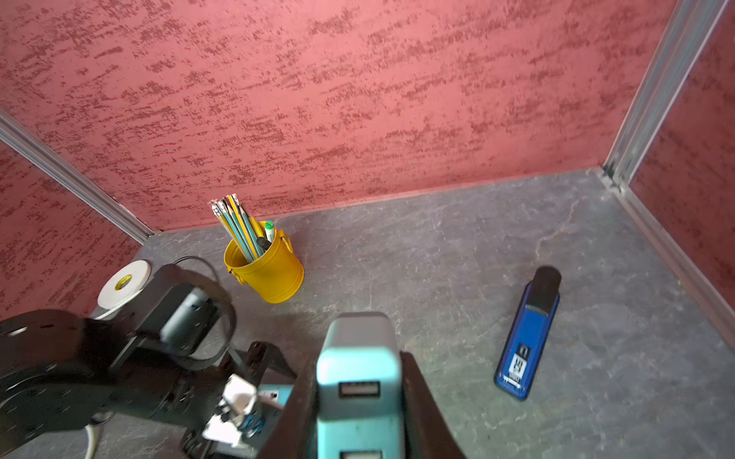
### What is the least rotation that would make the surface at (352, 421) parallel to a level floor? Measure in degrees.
38 deg

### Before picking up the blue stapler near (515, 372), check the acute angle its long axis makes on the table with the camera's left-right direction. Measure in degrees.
54 deg

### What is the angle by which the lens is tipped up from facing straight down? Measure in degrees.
44 deg

